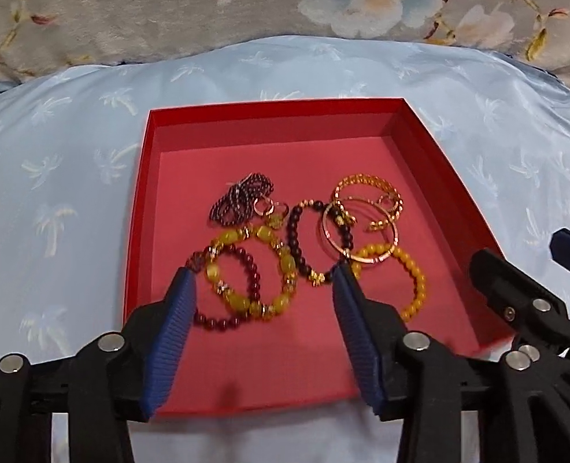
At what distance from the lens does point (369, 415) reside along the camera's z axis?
0.194 m

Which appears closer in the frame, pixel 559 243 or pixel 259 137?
pixel 559 243

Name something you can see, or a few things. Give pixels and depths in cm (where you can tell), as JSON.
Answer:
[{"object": "red tray", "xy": [436, 158], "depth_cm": 27.4}, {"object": "dark red bracelet", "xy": [255, 283]}]

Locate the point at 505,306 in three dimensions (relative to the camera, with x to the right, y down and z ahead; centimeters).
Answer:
(7.8, 2.9, 10.8)

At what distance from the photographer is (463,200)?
0.247m

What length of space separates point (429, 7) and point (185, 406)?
53.6 centimetres

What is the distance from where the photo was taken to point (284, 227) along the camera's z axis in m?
0.273

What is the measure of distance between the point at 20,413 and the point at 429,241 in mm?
280

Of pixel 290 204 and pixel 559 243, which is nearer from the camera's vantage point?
pixel 559 243

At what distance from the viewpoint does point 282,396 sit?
0.201m

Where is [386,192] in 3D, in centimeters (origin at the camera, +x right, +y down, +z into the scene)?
(8.9, -3.3, 30.0)

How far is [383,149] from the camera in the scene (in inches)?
13.10

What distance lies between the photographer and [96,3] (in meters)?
0.319

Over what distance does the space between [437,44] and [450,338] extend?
43.0cm

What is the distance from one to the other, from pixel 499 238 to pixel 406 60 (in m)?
0.259

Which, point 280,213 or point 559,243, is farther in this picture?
point 280,213

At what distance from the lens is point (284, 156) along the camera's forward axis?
317 mm

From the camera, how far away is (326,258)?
0.260m
